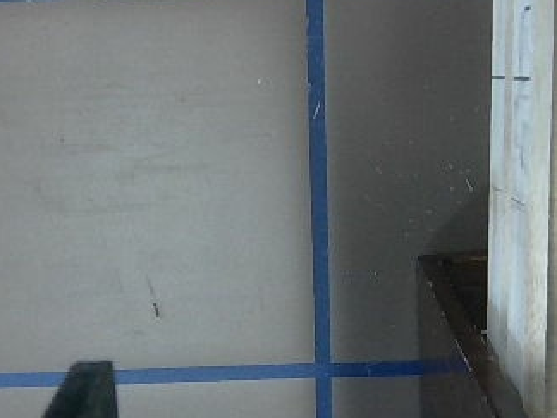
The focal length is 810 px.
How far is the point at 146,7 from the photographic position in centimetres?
45.3

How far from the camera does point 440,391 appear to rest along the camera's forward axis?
1.382ft

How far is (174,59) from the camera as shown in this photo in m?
0.46

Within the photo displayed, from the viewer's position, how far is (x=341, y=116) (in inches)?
18.33

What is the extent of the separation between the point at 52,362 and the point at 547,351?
302 millimetres

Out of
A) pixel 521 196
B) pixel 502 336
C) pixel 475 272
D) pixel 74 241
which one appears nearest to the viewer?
pixel 521 196

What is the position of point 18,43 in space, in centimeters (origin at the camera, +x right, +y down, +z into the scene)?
(-14.9, -9.5, 46.1)

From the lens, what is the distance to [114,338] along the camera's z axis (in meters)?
0.50

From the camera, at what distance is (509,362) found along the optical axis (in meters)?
0.34

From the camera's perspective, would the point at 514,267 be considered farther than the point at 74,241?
No

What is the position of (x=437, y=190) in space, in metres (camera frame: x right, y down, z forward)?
(0.094, -0.011, 0.475)

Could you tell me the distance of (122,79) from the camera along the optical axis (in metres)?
0.46

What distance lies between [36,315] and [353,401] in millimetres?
203

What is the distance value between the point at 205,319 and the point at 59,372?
0.10 m

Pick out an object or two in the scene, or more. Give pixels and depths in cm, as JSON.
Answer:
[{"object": "dark brown cabinet", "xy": [465, 417], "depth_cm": 36.1}]

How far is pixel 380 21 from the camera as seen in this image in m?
0.45

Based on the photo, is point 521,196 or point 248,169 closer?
point 521,196

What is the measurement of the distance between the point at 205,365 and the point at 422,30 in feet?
0.79
